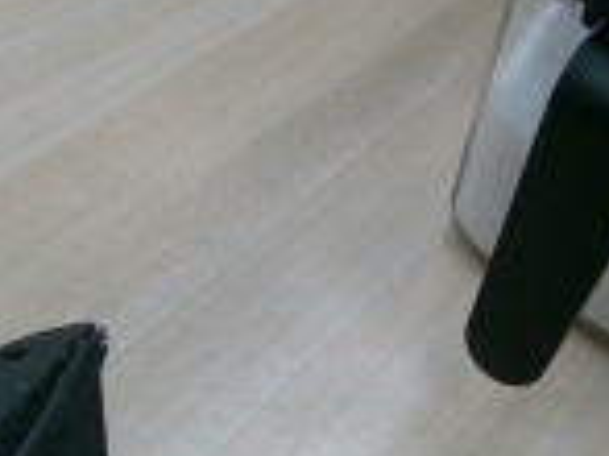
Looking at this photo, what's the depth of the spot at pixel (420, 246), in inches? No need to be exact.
Somewhere near 8 in.
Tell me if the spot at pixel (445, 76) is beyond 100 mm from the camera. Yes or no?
yes
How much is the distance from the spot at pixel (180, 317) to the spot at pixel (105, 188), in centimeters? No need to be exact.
About 4 cm, straight-line.
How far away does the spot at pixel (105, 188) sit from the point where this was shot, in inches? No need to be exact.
That's 8 in.
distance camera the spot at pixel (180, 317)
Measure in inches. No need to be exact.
Close to 7 in.
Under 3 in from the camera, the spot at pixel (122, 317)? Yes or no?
no
